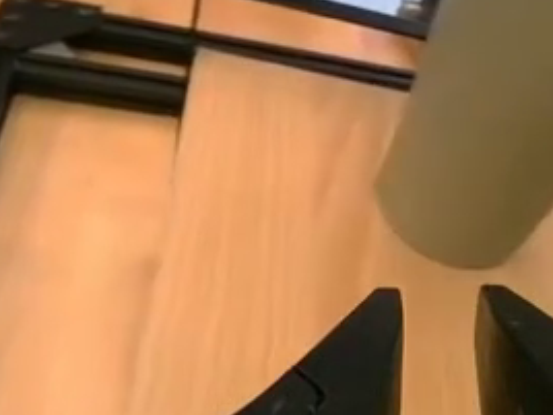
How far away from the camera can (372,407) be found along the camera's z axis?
0.210ft

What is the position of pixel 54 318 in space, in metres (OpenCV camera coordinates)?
(-0.106, 0.054, 0.346)

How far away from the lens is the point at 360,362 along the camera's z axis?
74mm

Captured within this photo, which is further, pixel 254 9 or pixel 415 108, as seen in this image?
pixel 254 9

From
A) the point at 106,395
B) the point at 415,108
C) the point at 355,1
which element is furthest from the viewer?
the point at 355,1

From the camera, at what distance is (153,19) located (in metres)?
0.52

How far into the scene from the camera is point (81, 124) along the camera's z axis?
43.5 centimetres

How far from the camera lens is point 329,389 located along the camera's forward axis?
6.8 centimetres

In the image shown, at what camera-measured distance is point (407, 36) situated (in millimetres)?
305

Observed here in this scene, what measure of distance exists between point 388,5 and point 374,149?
2018 millimetres

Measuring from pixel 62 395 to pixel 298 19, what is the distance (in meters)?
0.20

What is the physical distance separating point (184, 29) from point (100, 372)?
0.25m

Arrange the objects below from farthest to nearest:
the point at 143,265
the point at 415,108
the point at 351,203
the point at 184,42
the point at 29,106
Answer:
the point at 184,42 > the point at 29,106 > the point at 143,265 > the point at 351,203 > the point at 415,108

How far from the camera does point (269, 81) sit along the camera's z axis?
270mm

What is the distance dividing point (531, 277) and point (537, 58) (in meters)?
0.10

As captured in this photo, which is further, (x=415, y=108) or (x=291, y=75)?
(x=291, y=75)

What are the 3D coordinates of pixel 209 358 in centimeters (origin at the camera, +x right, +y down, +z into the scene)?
(-1.7, 4.1, 18.6)

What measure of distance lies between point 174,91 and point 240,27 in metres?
0.18

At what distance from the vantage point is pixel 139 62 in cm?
47.3

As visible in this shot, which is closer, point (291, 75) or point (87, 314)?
point (291, 75)

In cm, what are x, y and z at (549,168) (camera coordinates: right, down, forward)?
(8.2, -1.2, 18.9)

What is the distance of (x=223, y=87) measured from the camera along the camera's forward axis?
0.26m

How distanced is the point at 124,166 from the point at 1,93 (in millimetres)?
81
